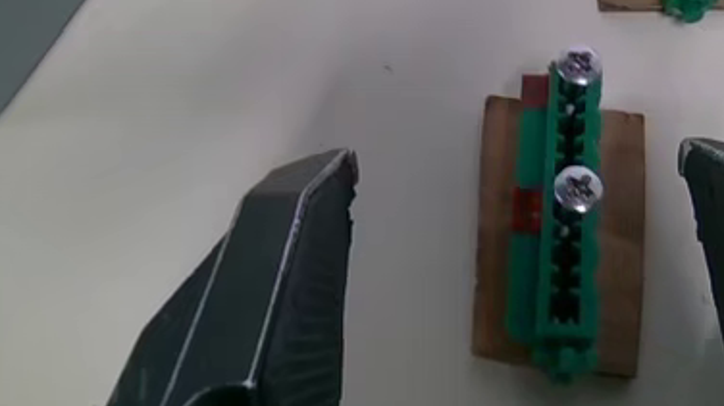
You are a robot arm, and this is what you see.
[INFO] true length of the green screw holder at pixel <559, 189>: 1.9 in
